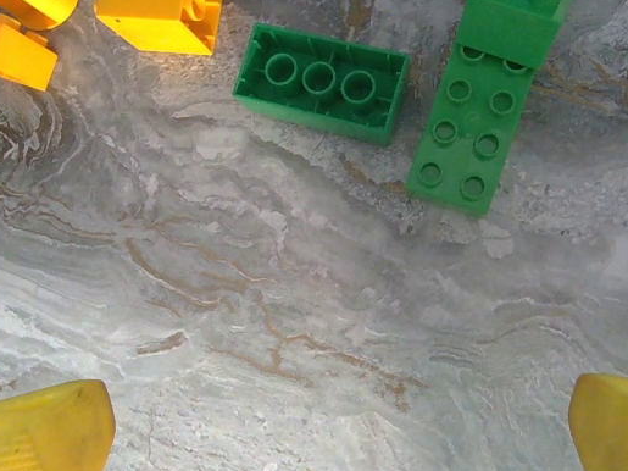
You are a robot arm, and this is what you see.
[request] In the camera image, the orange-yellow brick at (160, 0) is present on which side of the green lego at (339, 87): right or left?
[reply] left
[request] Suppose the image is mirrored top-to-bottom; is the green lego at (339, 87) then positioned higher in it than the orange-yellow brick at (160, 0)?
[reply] yes
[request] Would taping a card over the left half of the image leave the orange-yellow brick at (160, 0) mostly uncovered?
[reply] no
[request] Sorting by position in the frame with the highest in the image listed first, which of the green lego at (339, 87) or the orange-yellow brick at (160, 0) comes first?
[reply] the orange-yellow brick
